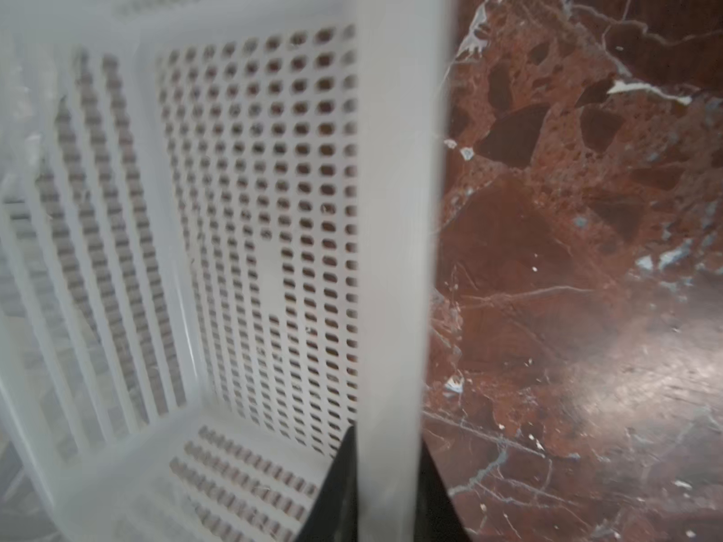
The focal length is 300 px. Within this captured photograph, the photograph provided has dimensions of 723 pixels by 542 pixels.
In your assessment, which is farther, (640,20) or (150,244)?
(150,244)

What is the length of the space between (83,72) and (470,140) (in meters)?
0.202

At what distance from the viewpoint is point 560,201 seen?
131mm

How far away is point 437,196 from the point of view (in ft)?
0.514

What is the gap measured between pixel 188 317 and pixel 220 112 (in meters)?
0.136

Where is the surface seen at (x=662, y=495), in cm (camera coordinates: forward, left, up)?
(13.7, -14.7, -10.2)

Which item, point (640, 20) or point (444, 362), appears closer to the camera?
point (640, 20)

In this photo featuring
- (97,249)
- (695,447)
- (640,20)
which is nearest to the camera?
(640,20)

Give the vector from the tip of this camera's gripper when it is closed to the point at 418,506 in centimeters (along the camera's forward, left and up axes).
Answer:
(-3.2, -0.5, 0.6)

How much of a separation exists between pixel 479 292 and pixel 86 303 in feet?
0.722

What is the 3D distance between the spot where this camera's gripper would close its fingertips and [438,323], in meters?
0.090

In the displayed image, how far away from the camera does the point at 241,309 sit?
211mm

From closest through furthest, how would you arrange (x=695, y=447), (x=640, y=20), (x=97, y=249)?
(x=640, y=20)
(x=695, y=447)
(x=97, y=249)

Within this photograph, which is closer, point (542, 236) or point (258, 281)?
point (542, 236)

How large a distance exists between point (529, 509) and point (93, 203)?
298 millimetres

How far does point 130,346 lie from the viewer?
0.205 meters

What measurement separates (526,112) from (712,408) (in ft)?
0.476

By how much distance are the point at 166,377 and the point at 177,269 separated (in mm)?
71

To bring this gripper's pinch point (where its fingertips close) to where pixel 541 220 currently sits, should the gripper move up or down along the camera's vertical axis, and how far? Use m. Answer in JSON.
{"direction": "up", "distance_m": 0.073}

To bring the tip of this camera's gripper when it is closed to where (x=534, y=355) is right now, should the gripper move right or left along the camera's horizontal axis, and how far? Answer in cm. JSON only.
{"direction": "right", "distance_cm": 8.3}

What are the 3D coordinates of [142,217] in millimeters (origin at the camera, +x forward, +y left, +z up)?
(201, 135, 31)

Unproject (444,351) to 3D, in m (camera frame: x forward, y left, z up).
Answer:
(0.174, -0.049, -0.044)

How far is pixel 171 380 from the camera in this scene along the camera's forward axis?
9.00 inches

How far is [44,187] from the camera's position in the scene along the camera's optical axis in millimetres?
166

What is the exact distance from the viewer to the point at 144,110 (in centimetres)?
19.1

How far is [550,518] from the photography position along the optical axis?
16.6 cm

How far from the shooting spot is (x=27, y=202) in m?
0.163
